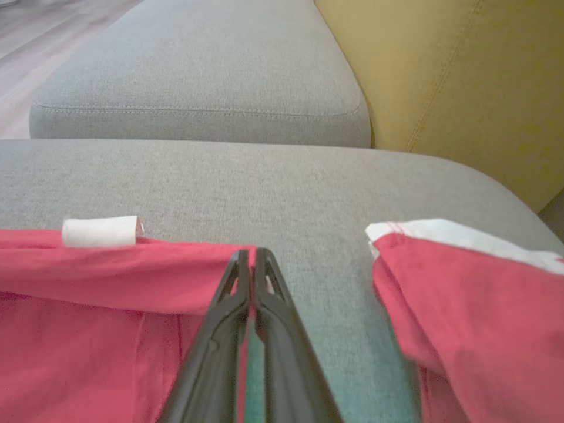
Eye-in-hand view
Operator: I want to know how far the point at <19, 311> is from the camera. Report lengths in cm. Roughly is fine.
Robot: 12 centimetres.
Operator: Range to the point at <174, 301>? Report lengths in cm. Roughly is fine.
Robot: 12 centimetres.
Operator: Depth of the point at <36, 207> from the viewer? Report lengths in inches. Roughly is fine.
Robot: 8 inches.
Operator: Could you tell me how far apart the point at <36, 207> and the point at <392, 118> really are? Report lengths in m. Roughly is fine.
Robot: 0.45 metres.
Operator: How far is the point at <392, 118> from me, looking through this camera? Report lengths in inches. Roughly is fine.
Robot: 18 inches.
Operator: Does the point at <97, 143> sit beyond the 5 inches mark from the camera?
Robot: Yes.
